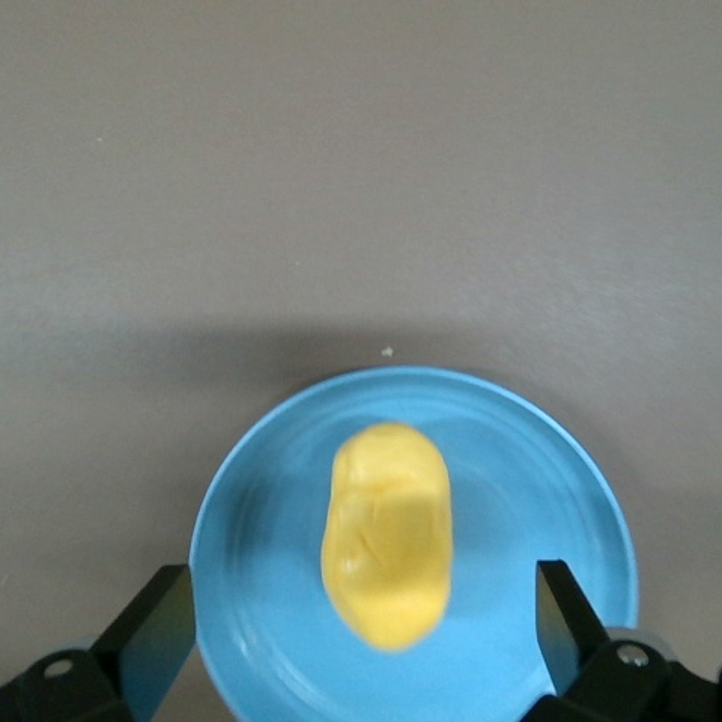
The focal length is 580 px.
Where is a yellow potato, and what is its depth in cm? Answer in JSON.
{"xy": [388, 537], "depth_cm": 22.4}
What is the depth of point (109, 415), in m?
0.286
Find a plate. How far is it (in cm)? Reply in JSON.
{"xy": [531, 497], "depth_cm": 26.5}
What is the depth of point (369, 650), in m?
0.274
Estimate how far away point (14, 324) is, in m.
0.288
